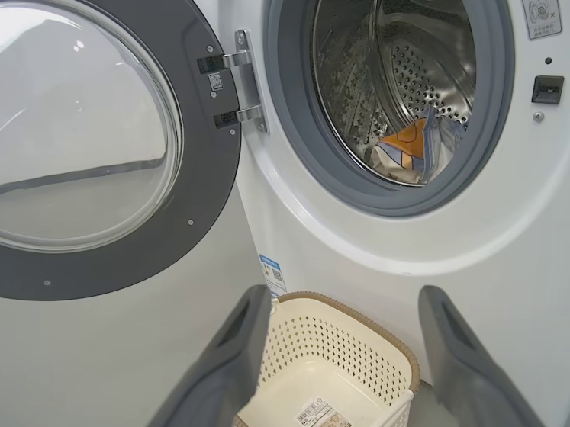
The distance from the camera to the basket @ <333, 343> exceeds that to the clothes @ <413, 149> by 8.5 cm.
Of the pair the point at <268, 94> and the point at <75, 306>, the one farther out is the point at <75, 306>.
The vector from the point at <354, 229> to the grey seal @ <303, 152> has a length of 12.8 cm.
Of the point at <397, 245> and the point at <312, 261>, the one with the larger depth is the point at <312, 261>.
